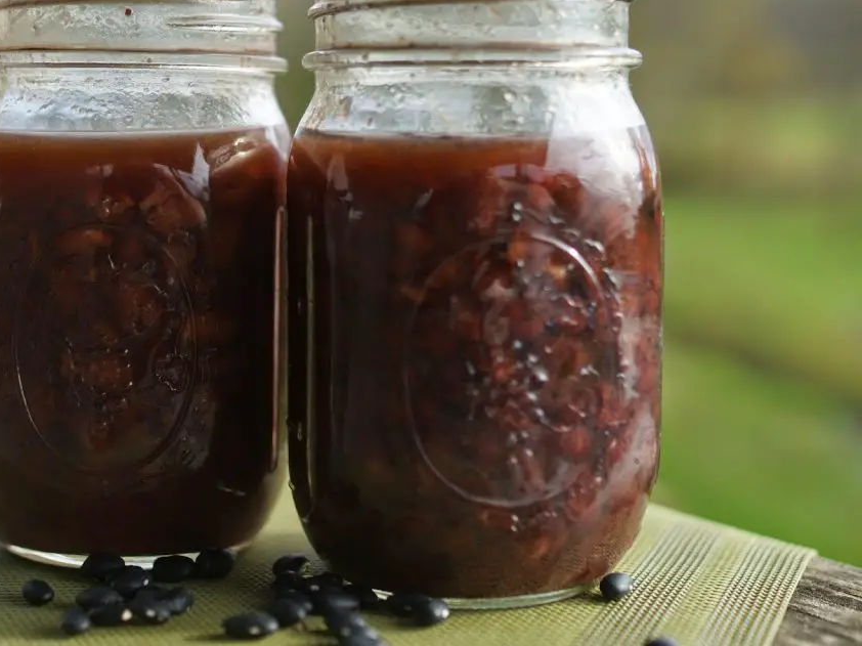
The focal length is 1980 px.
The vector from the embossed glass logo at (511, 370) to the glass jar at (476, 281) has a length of 0.8 inches.
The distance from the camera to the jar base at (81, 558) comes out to 18.0 inches.
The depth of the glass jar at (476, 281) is 16.4 inches.
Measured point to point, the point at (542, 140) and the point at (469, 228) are 1.0 inches apart.
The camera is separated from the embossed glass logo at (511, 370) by 16.5 inches.
